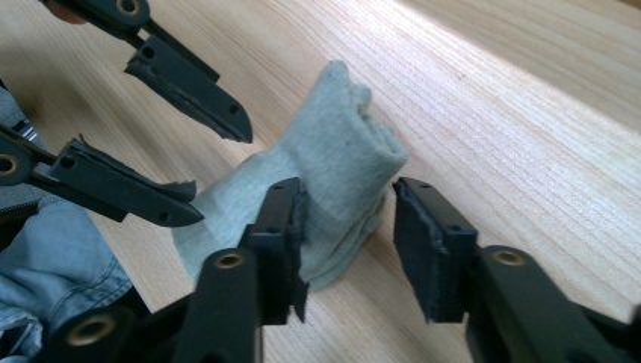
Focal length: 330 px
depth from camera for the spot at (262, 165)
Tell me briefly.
About 9.6 cm.

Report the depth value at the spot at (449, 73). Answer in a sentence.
It's about 13.5 cm away.

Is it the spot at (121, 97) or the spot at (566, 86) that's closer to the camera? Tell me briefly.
Should be the spot at (566, 86).

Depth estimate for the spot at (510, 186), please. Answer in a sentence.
The depth is 11.8 cm.

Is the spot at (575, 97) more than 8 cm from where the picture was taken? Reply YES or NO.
YES

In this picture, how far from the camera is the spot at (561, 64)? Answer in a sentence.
The spot at (561, 64) sits about 12.5 cm away.

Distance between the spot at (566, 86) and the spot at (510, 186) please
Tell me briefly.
Around 4.4 cm.

